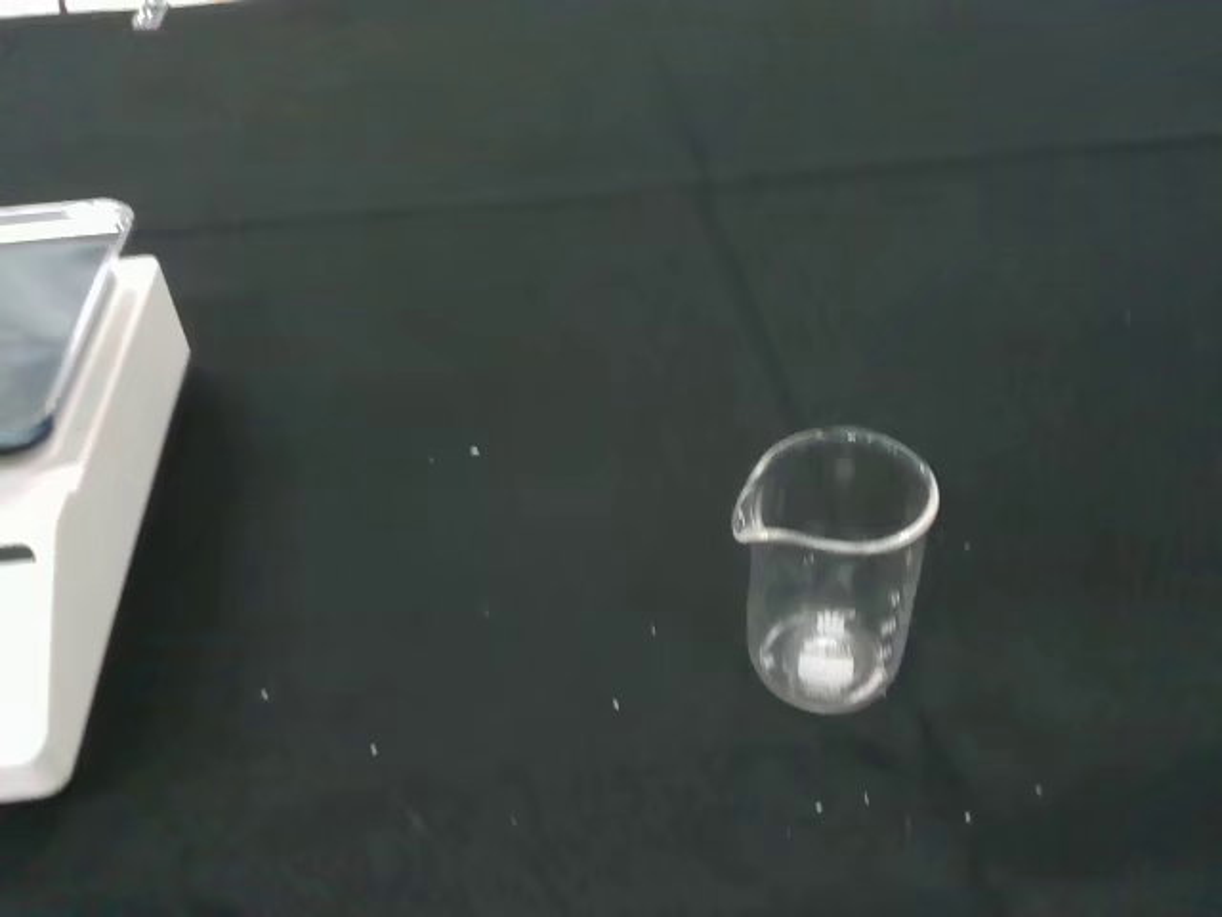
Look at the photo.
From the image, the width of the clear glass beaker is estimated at 0.049 m.
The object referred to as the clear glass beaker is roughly 0.089 m long.
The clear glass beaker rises 0.075 m from the work surface.
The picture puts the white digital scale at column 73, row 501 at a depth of 0.370 m.
